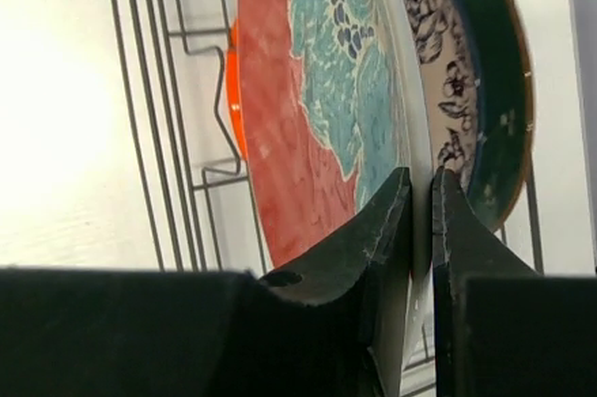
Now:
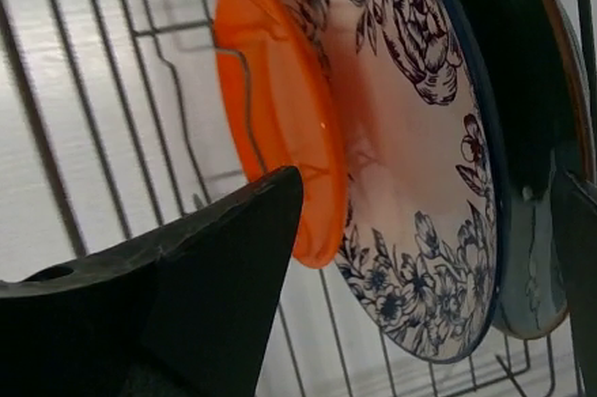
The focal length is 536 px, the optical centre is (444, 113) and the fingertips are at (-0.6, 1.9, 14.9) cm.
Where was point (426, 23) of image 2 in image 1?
[419, 9]
